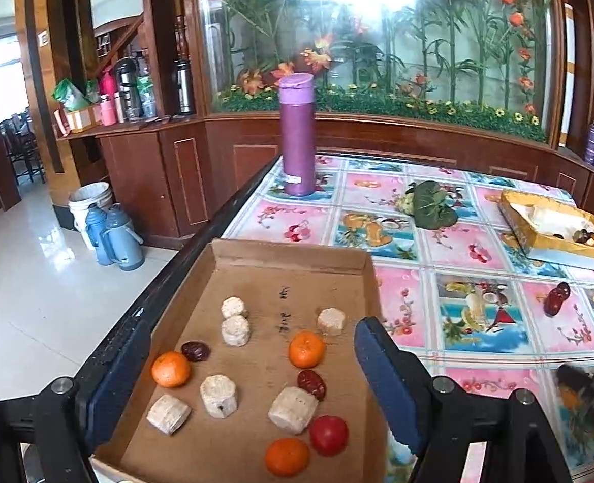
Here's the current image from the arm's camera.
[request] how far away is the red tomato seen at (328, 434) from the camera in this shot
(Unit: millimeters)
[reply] 200mm
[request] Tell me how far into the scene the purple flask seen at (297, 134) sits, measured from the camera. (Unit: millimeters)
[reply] 532mm
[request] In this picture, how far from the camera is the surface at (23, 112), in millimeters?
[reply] 2729mm
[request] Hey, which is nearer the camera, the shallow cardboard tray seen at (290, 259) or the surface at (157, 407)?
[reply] the surface at (157, 407)
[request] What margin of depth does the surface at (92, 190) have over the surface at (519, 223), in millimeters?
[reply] 1215mm
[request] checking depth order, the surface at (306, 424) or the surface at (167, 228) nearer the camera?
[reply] the surface at (306, 424)
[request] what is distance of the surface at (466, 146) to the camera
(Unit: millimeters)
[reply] 1246mm
